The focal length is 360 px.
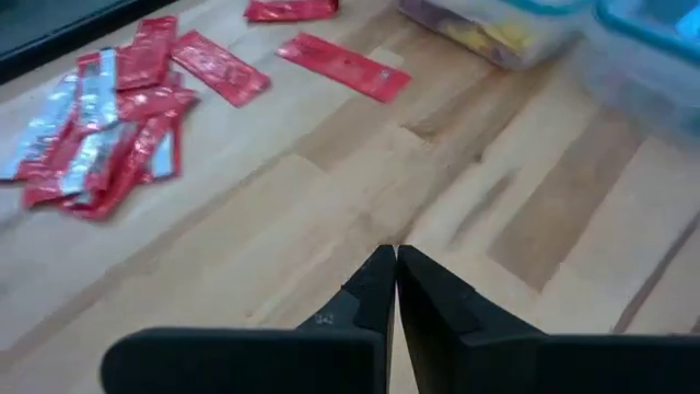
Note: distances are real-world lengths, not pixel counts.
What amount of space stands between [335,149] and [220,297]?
159 mm

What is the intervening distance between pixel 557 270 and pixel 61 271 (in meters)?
0.369

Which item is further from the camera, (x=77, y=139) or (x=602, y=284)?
(x=77, y=139)

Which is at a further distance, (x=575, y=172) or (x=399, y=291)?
(x=575, y=172)

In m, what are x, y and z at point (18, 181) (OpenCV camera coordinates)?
(-0.304, -0.018, 0.318)

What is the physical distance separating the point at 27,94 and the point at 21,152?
9.8cm

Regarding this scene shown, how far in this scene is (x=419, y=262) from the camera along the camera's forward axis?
89 mm

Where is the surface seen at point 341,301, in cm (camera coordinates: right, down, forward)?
(-0.2, 2.0, 6.9)

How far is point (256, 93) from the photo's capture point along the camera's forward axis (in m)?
0.371

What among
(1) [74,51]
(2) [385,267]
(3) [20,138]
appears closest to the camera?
(2) [385,267]

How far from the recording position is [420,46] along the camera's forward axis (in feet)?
1.347

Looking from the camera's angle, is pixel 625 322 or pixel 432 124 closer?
pixel 625 322

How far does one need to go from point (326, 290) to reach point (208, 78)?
0.908 ft

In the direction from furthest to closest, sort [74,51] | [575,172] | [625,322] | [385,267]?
[74,51], [575,172], [625,322], [385,267]

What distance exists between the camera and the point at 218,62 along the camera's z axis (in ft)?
1.313

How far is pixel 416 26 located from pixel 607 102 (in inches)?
8.92

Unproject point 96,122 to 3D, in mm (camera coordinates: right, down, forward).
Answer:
(-251, -77, 343)

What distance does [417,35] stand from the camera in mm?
423

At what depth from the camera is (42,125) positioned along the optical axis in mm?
353

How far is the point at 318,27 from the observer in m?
0.434

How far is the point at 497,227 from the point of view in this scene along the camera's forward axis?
0.905ft

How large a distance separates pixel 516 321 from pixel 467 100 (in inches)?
13.10

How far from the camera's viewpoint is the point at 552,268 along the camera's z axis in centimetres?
25.5
